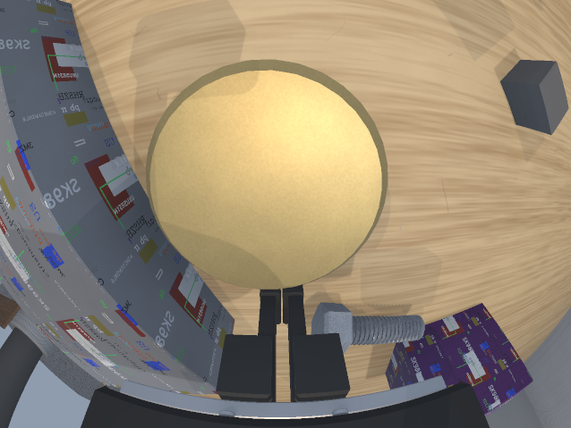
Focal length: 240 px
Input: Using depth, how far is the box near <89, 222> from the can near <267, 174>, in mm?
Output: 68 millimetres
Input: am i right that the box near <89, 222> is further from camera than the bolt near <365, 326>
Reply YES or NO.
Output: NO
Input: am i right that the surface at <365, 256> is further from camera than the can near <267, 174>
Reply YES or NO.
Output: YES
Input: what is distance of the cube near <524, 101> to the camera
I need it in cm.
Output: 7.2 centimetres
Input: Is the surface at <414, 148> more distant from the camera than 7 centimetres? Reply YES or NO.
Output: YES
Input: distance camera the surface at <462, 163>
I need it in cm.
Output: 10.4 centimetres
